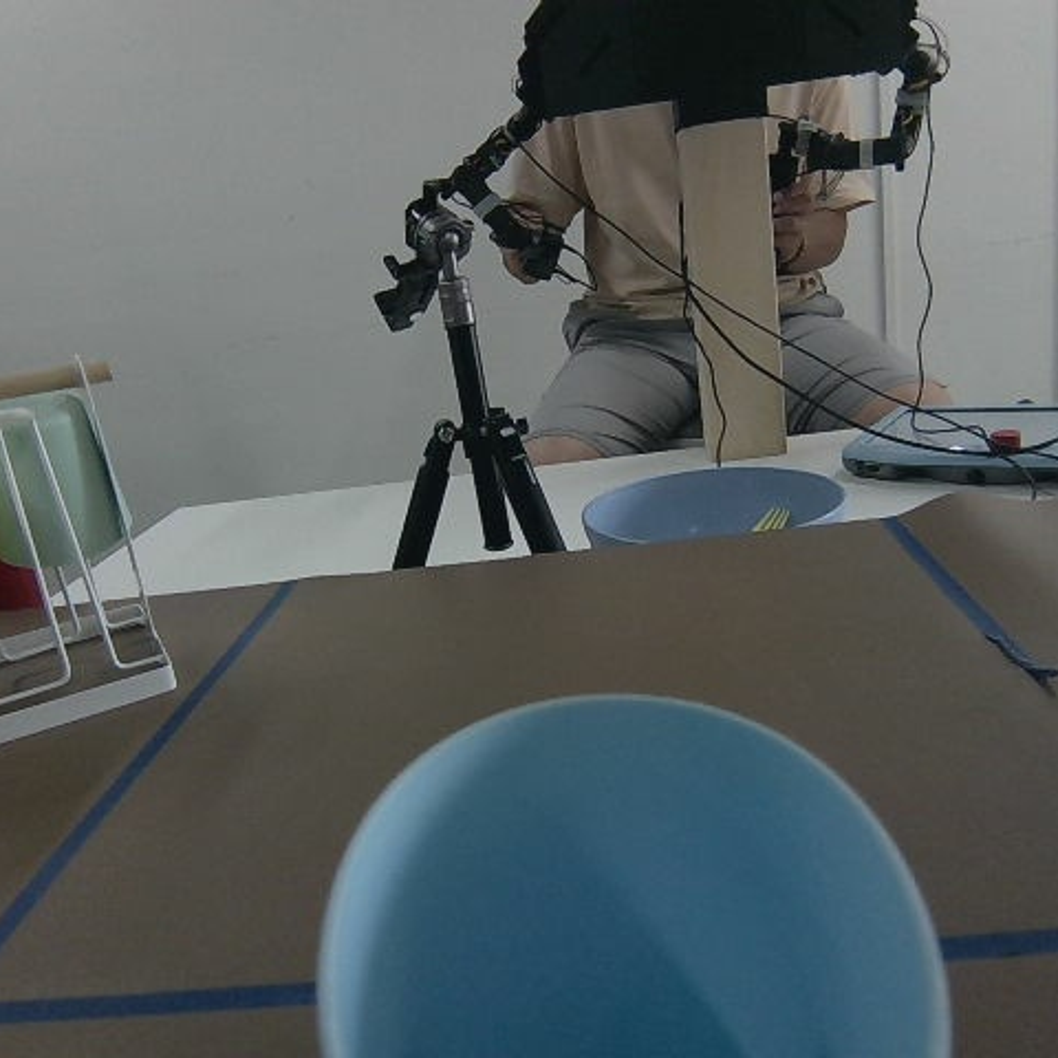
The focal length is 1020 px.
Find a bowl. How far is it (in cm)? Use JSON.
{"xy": [717, 501], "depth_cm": 85.6}
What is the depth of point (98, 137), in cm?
239.4
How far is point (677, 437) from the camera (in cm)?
160.0
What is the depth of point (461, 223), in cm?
70.4
